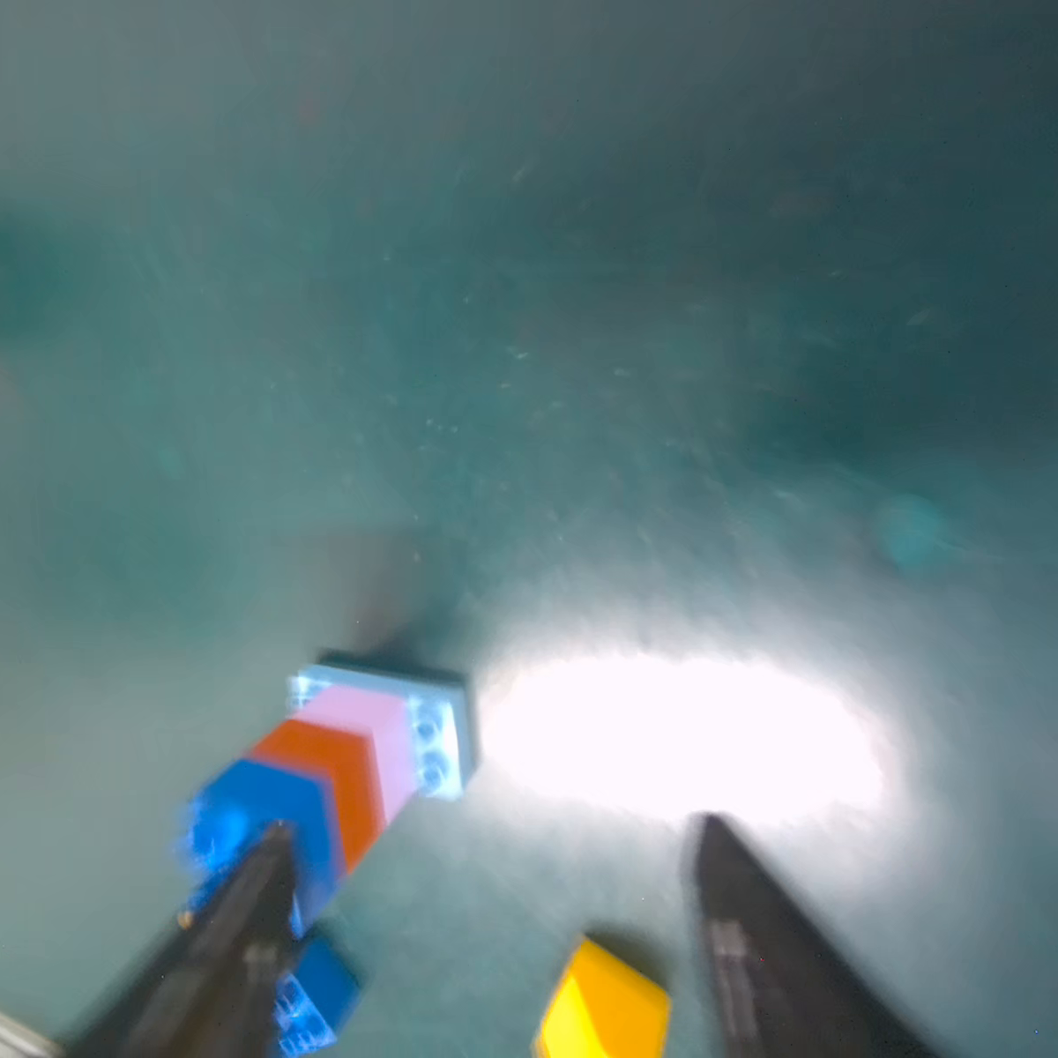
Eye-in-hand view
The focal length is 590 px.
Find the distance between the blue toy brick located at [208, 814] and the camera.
150 mm
